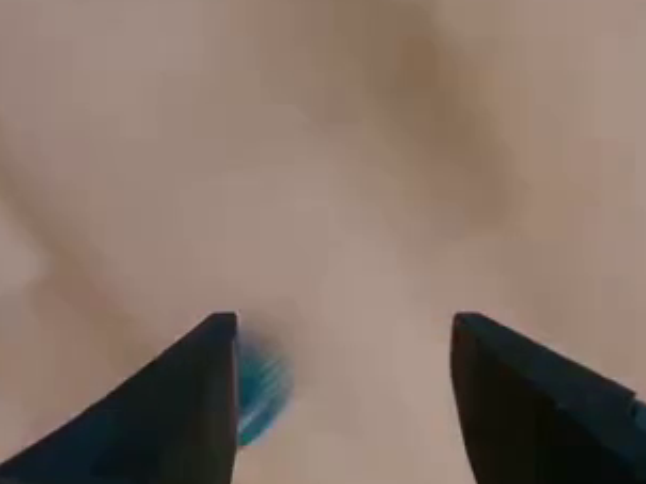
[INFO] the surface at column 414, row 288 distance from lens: 222mm
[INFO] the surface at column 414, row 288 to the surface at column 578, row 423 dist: 150mm
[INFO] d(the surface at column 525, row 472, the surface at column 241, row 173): 143mm
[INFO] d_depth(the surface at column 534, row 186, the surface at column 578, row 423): 139mm
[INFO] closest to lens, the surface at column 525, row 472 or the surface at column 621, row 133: the surface at column 525, row 472
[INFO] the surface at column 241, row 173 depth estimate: 209mm
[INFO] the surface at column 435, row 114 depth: 204mm
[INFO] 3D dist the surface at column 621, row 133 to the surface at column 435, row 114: 55mm
